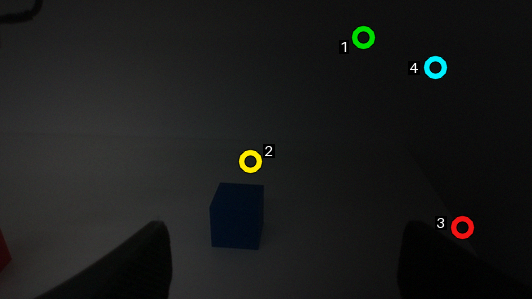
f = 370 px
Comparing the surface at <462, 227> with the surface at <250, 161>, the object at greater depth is the surface at <462, 227>.
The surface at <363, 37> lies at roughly 586 millimeters from the camera.
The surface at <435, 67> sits 601 millimeters from the camera.
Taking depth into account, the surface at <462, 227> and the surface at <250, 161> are 438 millimeters apart.
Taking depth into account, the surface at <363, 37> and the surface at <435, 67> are 127 millimeters apart.
